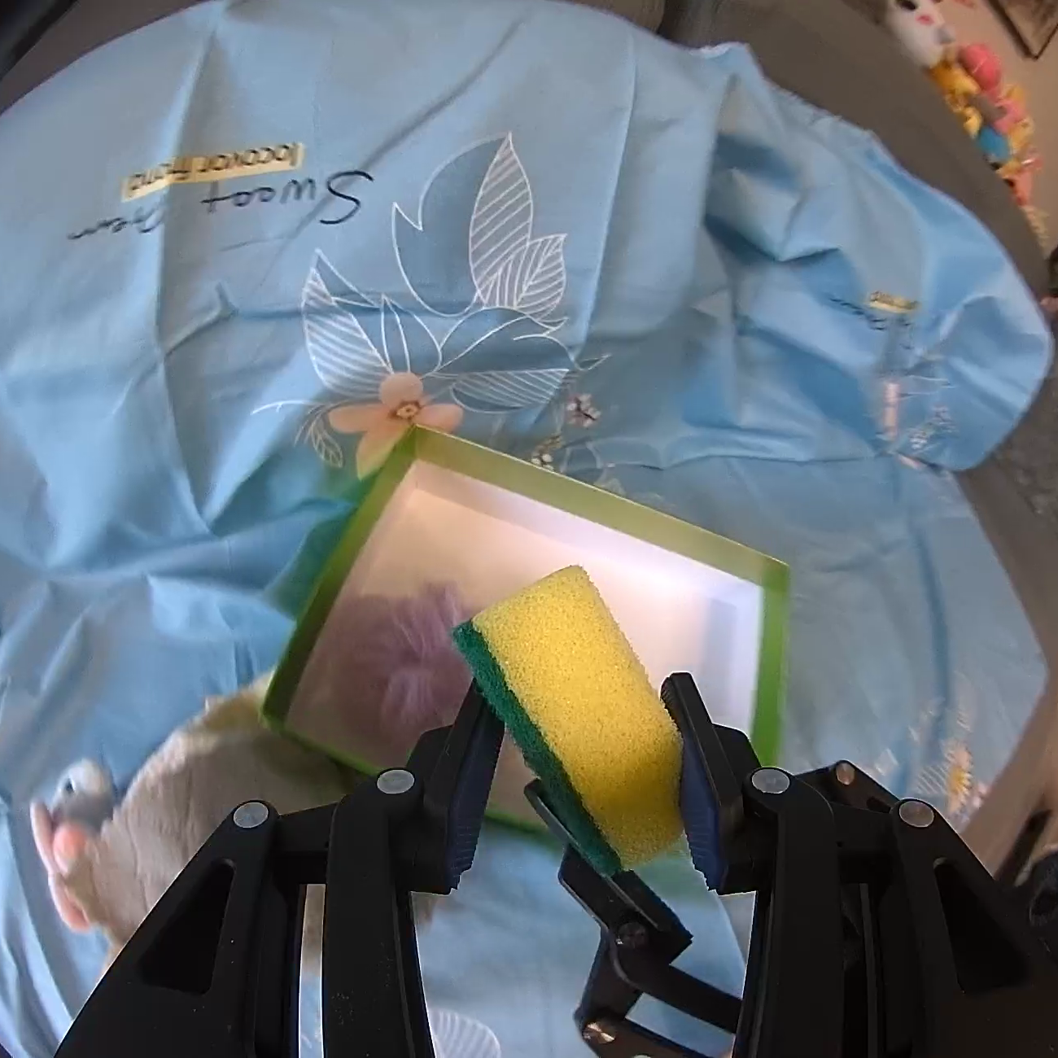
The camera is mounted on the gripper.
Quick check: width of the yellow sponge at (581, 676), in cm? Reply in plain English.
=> The true width of the yellow sponge at (581, 676) is 3.1 cm.
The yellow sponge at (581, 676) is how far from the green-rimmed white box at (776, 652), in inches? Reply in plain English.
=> The green-rimmed white box at (776, 652) and the yellow sponge at (581, 676) are 9.5 in apart.
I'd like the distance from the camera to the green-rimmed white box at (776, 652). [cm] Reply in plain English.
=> Measured from the camera, the green-rimmed white box at (776, 652) is 30.1 cm away.
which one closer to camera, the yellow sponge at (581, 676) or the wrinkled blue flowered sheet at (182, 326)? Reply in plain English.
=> In the comparison between the yellow sponge at (581, 676) and the wrinkled blue flowered sheet at (182, 326), the closer to the camera is the yellow sponge.
